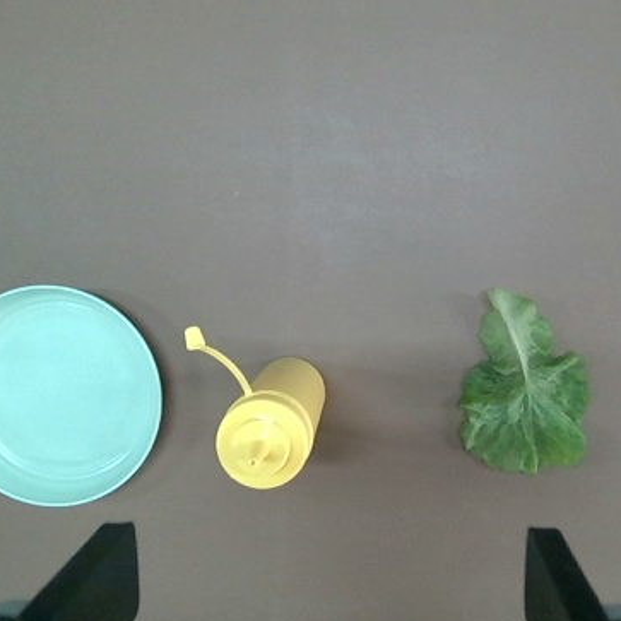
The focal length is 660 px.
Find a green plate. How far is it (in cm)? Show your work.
Position in the image: (48, 390)
Opposite edges: (50, 286), (50, 505)
Size in pixels = 505 - 286 = 219 px
Real size ≈ 19.7 cm
Depth = focal length · real size / size in pixels = 660 · 19.7 / 219 = 59.4 cm
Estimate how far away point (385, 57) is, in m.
0.574
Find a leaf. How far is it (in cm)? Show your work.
Position in the image: (524, 399)
Opposite edges: (520, 471), (527, 298)
Size in pixels = √((527 - 520)² + (471 - 298)²) = 173 px
Real size ≈ 15.7 cm
Depth = focal length · real size / size in pixels = 660 · 15.7 / 173 = 59.9 cm
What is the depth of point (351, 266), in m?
0.591
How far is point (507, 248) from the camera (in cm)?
58.8
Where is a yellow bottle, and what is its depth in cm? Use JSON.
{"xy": [269, 428], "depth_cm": 43.2}
